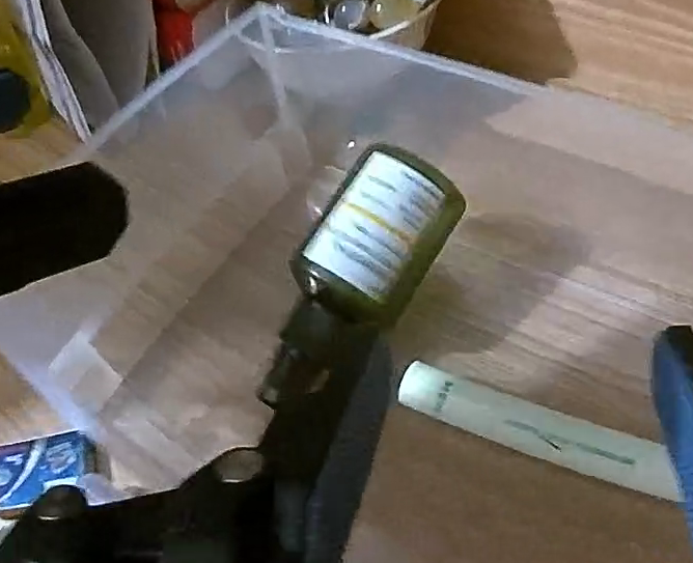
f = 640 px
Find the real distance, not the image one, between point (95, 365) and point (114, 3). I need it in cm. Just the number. 16.9
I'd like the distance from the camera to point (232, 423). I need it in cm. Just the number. 22.3
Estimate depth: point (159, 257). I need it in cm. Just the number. 24.4
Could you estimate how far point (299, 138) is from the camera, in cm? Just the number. 28.2
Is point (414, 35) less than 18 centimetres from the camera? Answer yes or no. No.
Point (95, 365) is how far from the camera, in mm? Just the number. 231
